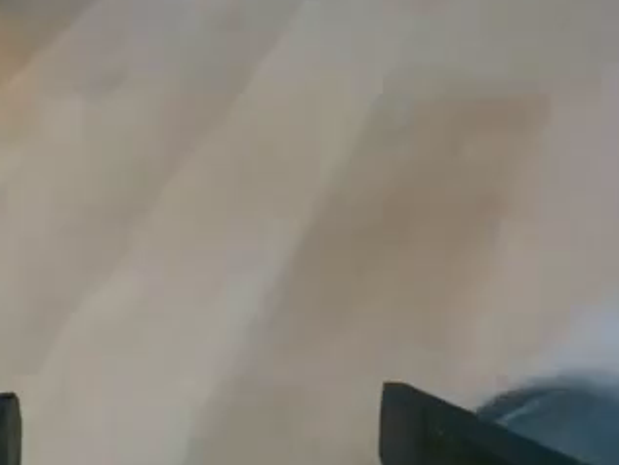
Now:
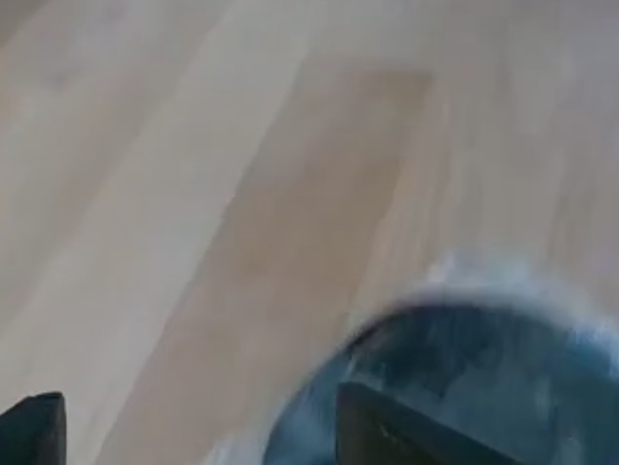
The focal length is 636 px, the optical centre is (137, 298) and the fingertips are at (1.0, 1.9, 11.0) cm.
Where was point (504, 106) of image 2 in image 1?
out of view
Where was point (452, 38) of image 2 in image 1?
[564, 56]
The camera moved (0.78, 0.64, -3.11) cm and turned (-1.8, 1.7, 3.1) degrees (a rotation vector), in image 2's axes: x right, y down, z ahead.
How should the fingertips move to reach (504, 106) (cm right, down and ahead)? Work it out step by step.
In image 1: out of view, so can't triangulate
Estimated depth ≈ 21.4 cm
Right of the camera ≈ 12.5 cm
Down from the camera ≈ -6.5 cm
Offset = (right, down, depth) - fingertips = (12.5, -6.5, 21.4) - (1.0, 1.9, 11.0) = (11.5, -8.4, 10.4) cm
Between the fingers? no
